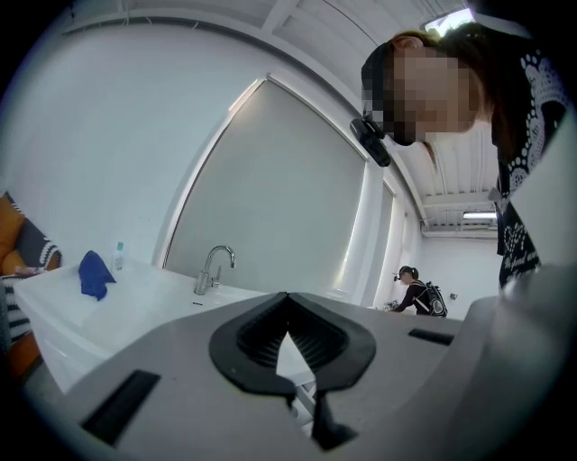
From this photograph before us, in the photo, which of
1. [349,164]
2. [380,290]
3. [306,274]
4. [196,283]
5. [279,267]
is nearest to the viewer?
[196,283]

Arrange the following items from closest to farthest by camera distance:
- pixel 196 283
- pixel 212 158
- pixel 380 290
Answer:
1. pixel 196 283
2. pixel 212 158
3. pixel 380 290

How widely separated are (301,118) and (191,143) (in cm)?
117.9

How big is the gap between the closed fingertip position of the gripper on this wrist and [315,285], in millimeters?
1347

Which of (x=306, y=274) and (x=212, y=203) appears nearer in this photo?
(x=212, y=203)

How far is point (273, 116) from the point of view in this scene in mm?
1074

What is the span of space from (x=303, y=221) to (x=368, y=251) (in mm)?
1021

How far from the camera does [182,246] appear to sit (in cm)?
71.4

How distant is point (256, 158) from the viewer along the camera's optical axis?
99.1 cm

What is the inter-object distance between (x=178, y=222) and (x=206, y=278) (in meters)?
0.436

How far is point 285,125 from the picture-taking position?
113.7 centimetres

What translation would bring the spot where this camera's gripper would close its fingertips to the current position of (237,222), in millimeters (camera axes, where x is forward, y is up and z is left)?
(802, 60, 364)

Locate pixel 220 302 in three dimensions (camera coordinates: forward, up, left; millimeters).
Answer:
(546, -376, 321)

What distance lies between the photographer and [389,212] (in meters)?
2.354

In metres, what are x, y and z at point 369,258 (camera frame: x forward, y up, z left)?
(1.573, -0.457, -1.048)

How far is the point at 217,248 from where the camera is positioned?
572 mm

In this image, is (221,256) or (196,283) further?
(221,256)

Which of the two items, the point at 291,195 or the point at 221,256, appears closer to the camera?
the point at 221,256

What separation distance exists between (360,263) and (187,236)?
1.761 metres

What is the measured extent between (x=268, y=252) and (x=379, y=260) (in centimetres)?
208.1

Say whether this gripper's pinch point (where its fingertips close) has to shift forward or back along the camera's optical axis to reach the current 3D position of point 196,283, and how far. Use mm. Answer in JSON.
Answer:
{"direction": "forward", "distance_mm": 420}

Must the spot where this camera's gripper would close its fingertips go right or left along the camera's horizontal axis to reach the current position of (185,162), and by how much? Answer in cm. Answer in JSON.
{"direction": "left", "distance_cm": 55.2}

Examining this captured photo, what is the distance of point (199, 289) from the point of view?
1.720 feet

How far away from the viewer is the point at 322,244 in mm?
1349

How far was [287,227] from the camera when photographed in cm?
112.6

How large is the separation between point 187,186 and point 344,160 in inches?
68.42

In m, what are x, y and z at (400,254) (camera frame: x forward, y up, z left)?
(2.444, -0.678, -2.479)
